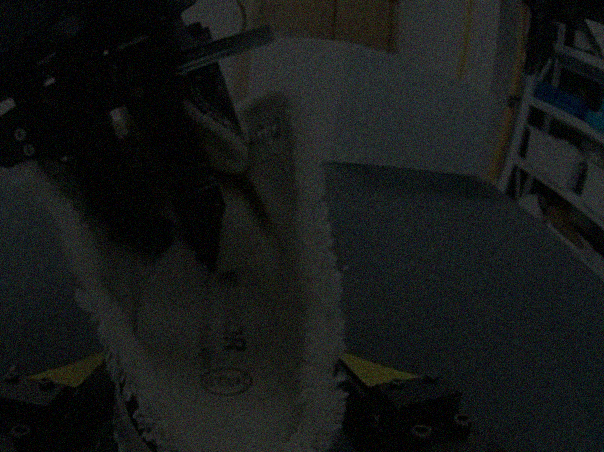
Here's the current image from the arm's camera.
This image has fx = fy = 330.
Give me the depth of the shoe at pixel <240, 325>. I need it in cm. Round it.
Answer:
Approximately 12 cm
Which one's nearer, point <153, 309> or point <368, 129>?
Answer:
Point <153, 309>
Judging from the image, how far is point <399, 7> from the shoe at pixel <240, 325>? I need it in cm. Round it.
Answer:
Approximately 188 cm
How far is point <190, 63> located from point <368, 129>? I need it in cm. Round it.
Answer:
Approximately 31 cm
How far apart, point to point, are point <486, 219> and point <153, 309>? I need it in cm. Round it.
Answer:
Approximately 36 cm
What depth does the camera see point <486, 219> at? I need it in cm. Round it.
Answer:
Approximately 35 cm
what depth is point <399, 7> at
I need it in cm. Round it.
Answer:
Approximately 145 cm
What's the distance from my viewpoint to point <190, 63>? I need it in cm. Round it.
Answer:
Approximately 11 cm
